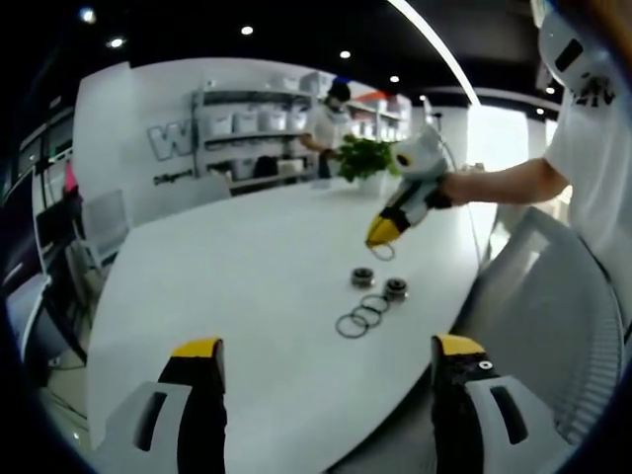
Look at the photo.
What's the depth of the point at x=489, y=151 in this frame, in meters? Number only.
3.525

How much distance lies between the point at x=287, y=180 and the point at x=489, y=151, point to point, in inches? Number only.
187.0

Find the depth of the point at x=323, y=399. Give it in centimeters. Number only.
17.2

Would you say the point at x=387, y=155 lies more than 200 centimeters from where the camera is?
No

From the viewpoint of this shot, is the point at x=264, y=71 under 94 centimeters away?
No

